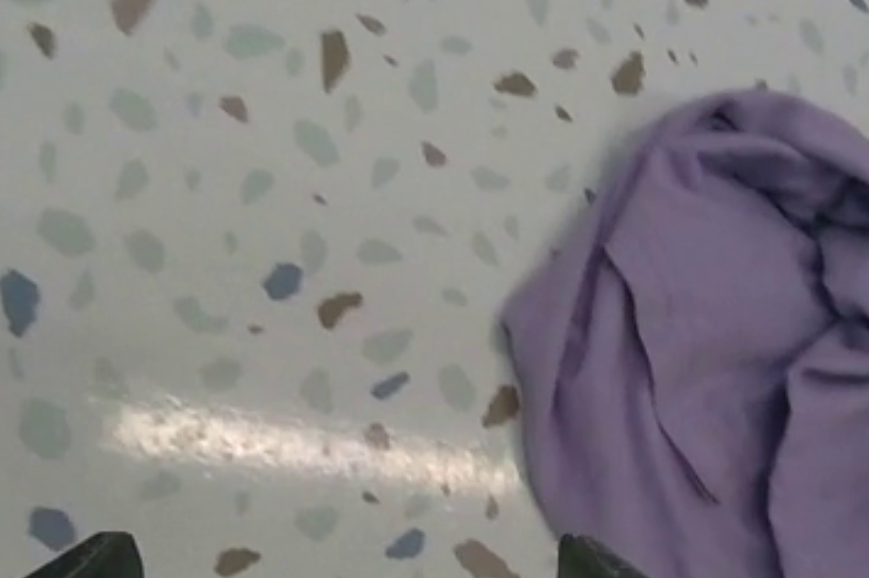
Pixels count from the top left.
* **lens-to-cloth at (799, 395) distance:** 0.35 m
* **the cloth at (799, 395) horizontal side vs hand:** right
